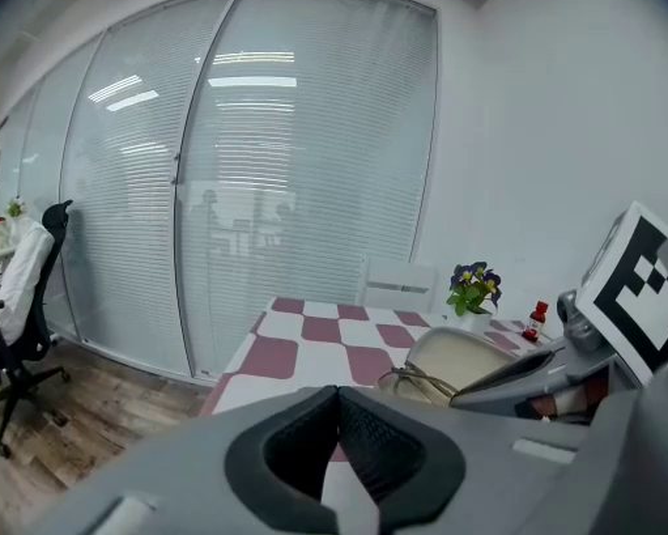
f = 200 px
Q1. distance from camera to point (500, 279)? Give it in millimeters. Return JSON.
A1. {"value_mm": 287}

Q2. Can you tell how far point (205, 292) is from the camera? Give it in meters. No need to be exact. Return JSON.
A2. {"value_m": 0.82}

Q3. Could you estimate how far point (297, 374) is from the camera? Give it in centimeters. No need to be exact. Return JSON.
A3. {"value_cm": 20}

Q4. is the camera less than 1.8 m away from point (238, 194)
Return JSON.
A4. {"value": true}

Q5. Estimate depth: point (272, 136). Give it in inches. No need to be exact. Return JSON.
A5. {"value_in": 28}

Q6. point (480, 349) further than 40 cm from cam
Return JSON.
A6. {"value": false}

